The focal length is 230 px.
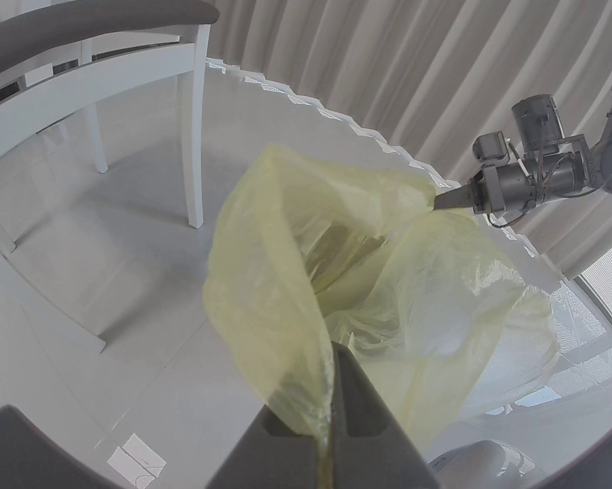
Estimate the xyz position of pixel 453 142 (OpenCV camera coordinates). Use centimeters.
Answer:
(77.4, -52.5, 99.4)

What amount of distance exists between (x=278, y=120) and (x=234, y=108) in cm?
21.4

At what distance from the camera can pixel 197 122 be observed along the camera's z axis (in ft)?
1.110

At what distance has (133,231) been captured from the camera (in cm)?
46.8

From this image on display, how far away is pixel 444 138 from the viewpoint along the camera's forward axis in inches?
40.07

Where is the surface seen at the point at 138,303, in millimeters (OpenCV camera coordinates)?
(-327, 120, 389)

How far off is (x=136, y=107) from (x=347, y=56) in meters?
1.047

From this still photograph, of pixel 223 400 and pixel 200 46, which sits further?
pixel 223 400

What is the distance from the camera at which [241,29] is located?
1087 mm

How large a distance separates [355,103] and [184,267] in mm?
1236

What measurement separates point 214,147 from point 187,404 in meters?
0.738

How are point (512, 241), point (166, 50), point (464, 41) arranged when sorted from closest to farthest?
1. point (166, 50)
2. point (464, 41)
3. point (512, 241)

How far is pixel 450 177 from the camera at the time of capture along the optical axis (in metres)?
1.085

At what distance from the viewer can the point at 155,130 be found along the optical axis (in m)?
0.696

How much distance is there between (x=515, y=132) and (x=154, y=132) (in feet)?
5.135

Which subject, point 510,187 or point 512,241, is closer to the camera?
point 510,187

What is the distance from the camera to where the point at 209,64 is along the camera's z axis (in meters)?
1.316

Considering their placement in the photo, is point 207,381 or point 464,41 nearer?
point 207,381

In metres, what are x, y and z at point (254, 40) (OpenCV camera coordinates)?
(-0.338, -1.268, 1.101)

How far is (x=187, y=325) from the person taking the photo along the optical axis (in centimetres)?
40.1

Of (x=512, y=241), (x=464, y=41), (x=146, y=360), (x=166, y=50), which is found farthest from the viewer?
(x=512, y=241)

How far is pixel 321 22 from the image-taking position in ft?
2.886

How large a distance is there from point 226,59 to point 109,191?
1.384 m
